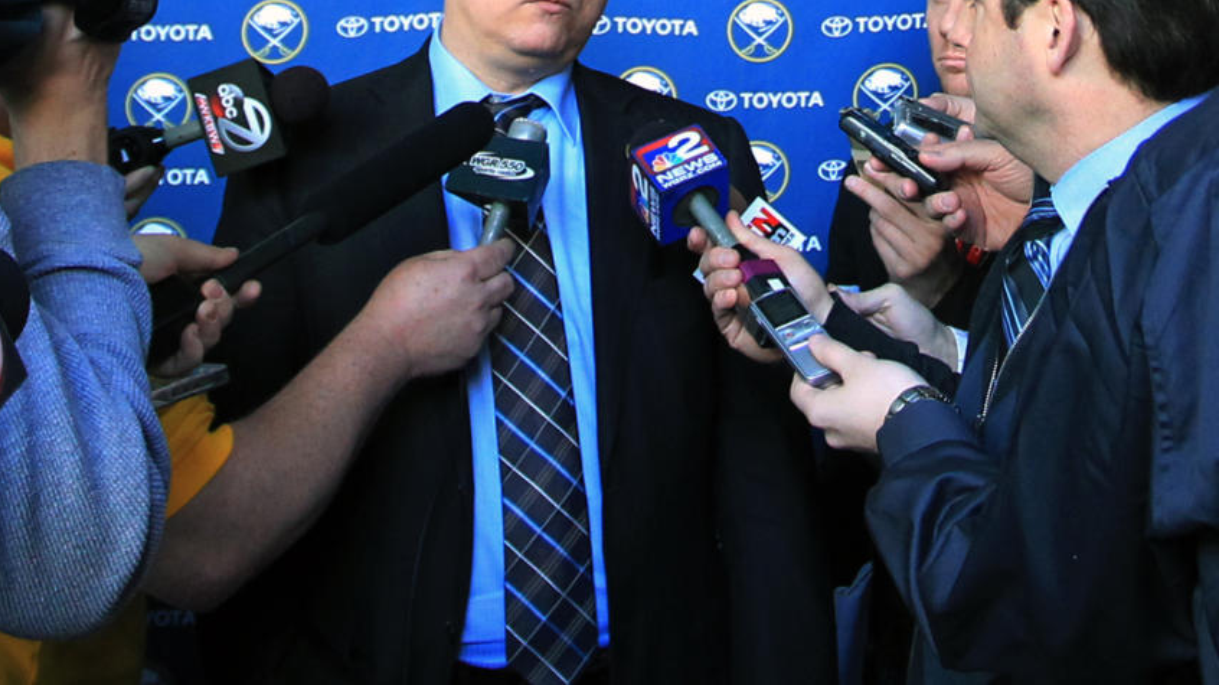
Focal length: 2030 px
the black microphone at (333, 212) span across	0.04 metres
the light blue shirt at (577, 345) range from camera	1.62 metres
